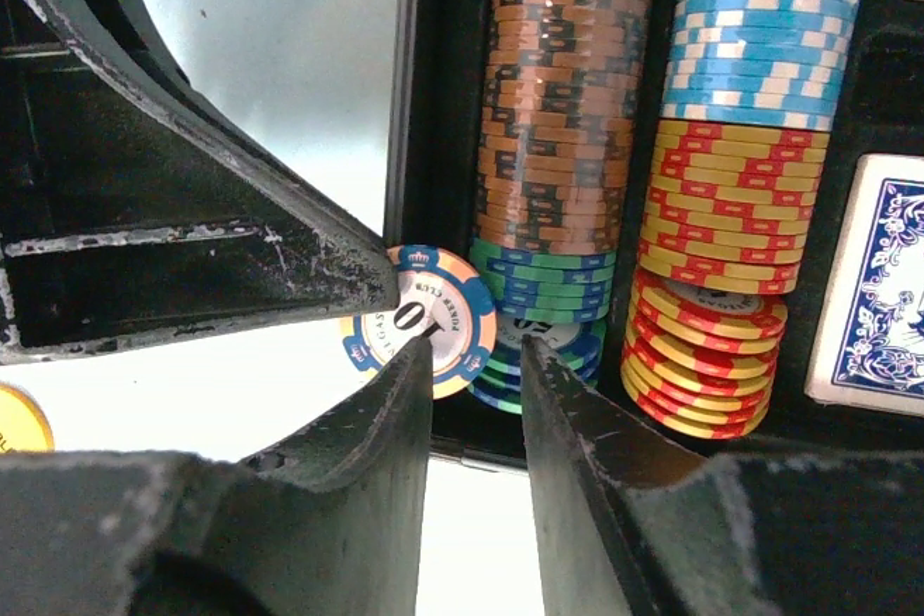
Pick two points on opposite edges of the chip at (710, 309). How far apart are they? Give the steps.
Actual span ≈ 3.6 cm
Opposite edges: (640, 295), (785, 324)
Apparent span = sqrt((785 - 640)^2 + (324 - 295)^2) = 148 px
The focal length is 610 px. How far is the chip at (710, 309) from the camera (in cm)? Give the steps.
Depth = focal length * actual span / apparent span = 610 * 3.6 / 148 = 14.8 cm
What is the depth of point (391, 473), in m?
0.079
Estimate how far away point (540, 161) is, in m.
0.144
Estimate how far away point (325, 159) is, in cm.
20.5
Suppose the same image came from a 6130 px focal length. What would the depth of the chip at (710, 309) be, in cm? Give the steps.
Depth = focal length * actual span / apparent span = 6130 * 3.6 / 148 = 149.1 cm
